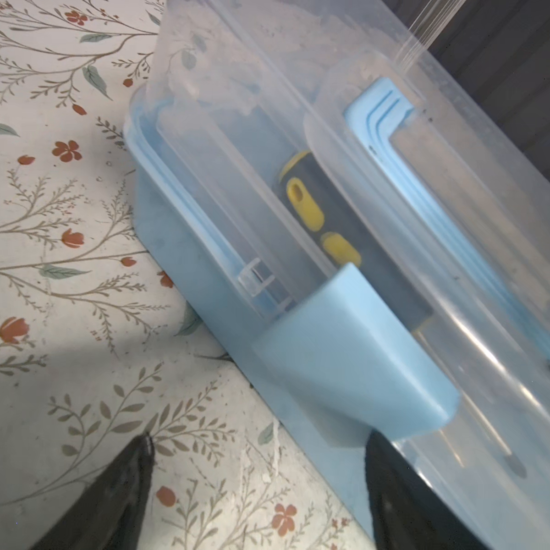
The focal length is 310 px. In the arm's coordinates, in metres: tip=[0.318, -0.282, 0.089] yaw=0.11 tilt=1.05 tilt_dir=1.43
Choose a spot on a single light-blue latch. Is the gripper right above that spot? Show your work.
Single light-blue latch: at (349, 362)
Spot straight below the gripper: (194, 462)
Offset right in the picture ~ 0.020 m
Offset up in the picture ~ 0.022 m
Picture right, in the arm's axes = (cos(yaw), sin(yaw)) = (cos(0.11), sin(0.11)) = (0.994, 0.110)
Picture up, in the arm's axes = (-sin(yaw), cos(yaw)) = (-0.110, 0.994)
Move = offset right * picture right + offset up * picture up = 0.020 * (0.994, 0.110) + 0.022 * (-0.110, 0.994) = (0.017, 0.024) m
Target = tip + move = (0.318, -0.282) + (0.017, 0.024) = (0.335, -0.258) m
Distance to move = sqrt(0.017**2 + 0.024**2) = 0.029 m
Lined up (within 0.02 m)? 0.029 >= 0.02, so no
